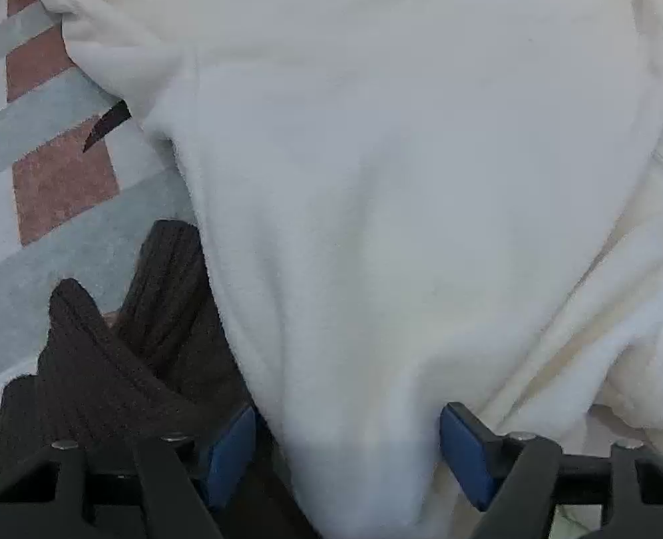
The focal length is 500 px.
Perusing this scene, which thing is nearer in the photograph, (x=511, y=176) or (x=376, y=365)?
(x=376, y=365)

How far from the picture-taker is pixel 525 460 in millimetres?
90

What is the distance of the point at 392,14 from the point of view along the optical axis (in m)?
0.27

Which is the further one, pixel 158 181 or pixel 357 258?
pixel 158 181

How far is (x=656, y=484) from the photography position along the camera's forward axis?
77 millimetres

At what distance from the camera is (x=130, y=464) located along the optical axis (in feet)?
0.30

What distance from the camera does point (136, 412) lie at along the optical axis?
0.517 feet

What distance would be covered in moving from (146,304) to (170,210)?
0.206ft

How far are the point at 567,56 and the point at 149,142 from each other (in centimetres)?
24.6

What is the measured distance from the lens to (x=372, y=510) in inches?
5.54

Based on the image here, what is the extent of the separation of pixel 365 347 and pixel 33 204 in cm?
22.0

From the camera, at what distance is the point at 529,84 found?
0.771ft

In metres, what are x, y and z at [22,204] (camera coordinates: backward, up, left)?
(-0.256, 0.042, 0.186)

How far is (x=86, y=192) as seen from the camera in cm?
25.7

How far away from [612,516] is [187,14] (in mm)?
332

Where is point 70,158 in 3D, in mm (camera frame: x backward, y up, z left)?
(-267, 69, 158)

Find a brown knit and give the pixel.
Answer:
(116,352)

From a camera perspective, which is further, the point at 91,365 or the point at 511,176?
the point at 511,176
